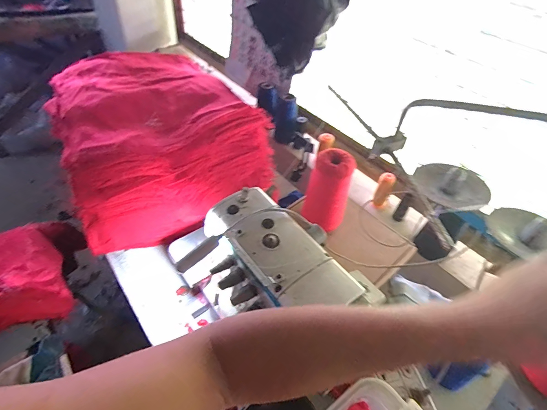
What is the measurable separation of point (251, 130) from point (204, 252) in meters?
0.423

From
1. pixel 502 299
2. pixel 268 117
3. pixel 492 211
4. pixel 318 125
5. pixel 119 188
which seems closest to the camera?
pixel 502 299

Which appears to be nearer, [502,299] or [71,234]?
[502,299]

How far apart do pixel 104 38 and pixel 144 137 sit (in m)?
1.894

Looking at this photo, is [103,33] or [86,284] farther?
[103,33]

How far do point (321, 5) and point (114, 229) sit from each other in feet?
2.390

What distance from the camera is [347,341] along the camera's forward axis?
0.809 feet

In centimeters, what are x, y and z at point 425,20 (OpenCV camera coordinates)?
(35.7, -43.1, 72.6)

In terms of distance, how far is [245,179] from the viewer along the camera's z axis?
84.5 cm

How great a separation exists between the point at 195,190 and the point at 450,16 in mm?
702

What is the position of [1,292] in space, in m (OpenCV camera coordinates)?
(-0.678, 0.218, 0.772)

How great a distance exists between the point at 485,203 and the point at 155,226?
67.1 centimetres

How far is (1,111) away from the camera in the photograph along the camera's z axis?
1979 mm

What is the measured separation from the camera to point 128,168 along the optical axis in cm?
70.4

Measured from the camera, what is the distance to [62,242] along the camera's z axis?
1152mm

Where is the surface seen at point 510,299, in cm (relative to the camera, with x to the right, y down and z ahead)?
(15.7, 6.3, 20.5)

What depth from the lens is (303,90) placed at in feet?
3.772

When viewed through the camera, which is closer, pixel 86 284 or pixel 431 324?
pixel 431 324

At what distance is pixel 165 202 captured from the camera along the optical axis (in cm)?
74.7

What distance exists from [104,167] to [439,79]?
81.8 centimetres

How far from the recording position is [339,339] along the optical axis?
248mm

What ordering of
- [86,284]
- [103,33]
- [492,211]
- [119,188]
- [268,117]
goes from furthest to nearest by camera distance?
[103,33]
[86,284]
[268,117]
[119,188]
[492,211]

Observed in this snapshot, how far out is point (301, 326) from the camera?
0.835ft
